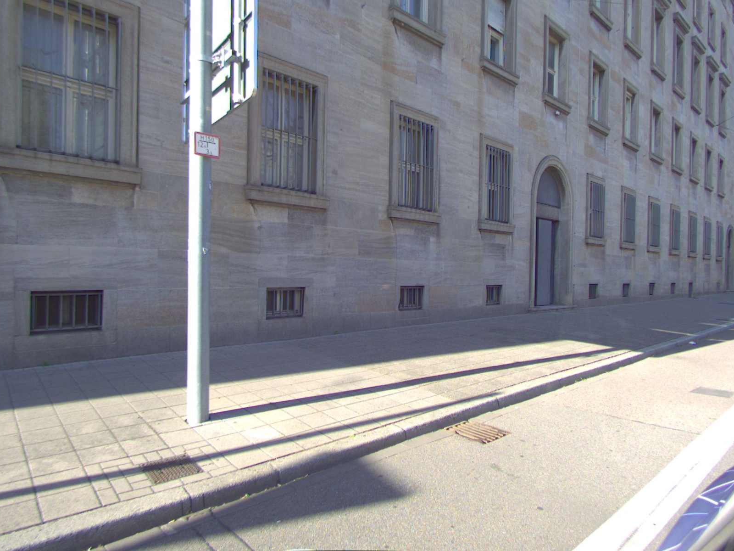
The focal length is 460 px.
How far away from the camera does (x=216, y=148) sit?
13.5ft

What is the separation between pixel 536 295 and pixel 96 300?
39.3 ft

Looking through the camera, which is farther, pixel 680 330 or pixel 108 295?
pixel 680 330

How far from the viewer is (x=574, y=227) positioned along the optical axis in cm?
1563

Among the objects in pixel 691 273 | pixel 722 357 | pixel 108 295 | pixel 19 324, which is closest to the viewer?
pixel 19 324

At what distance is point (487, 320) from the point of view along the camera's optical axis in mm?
11389

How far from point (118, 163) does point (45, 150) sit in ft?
2.74

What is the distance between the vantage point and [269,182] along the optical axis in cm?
804

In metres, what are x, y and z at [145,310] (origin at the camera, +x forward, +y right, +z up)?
(6.40, -3.18, -0.49)

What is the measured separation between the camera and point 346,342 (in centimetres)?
782

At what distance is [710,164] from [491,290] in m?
23.6

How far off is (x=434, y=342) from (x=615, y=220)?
13.5m

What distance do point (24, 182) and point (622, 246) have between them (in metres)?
19.6

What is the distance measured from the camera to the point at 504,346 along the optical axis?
322 inches

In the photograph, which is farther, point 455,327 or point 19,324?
point 455,327

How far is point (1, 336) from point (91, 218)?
67.7 inches

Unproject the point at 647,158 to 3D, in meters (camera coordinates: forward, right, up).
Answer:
(20.58, 12.36, 4.97)

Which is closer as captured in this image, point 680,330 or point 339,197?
point 339,197

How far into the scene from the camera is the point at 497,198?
1315 centimetres

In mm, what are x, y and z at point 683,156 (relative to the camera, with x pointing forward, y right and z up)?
(24246, 16342, 5925)

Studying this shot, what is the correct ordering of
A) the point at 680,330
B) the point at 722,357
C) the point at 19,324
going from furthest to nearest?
the point at 680,330 > the point at 722,357 > the point at 19,324

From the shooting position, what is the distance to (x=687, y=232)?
979 inches

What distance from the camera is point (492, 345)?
8233 millimetres
